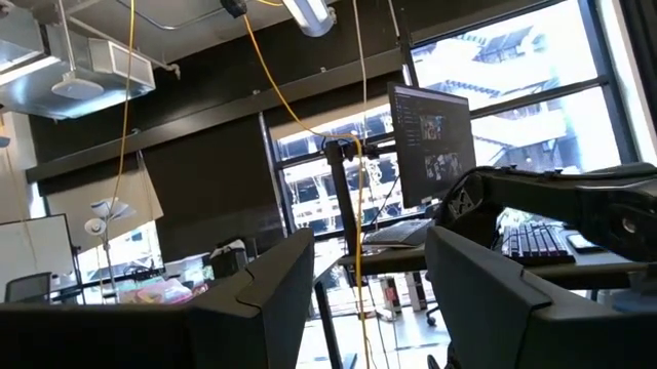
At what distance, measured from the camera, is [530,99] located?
3.03 m

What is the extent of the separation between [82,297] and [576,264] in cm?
450.8

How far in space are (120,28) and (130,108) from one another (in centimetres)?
102.0

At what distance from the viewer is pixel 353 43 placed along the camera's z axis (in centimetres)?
311.9

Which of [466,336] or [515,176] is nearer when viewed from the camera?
[466,336]

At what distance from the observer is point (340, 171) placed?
109.5cm

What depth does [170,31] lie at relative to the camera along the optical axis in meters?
2.89

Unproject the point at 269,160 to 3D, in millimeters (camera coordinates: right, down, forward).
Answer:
(-628, -278, 3363)

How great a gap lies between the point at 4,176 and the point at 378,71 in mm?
3862

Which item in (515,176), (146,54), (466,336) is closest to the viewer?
(466,336)

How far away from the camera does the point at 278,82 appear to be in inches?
127.61

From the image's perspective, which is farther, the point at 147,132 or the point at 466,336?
the point at 147,132

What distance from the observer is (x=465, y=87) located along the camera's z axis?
3119mm

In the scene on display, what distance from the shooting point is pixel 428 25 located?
3.00m

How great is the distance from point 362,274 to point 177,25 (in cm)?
283.8

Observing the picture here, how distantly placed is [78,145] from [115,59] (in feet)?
4.73

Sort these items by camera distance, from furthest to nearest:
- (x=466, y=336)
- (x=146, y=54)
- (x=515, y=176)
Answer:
(x=146, y=54)
(x=515, y=176)
(x=466, y=336)

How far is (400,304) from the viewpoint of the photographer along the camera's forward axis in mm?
3053

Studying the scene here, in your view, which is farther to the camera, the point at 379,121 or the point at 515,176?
the point at 379,121

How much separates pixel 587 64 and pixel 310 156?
2.65 metres

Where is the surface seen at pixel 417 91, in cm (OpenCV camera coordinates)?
(26.4, -29.7, 102.2)

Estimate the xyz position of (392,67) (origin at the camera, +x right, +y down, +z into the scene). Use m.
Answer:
(0.567, -1.123, 3.074)

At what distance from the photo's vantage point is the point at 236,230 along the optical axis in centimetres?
342.7
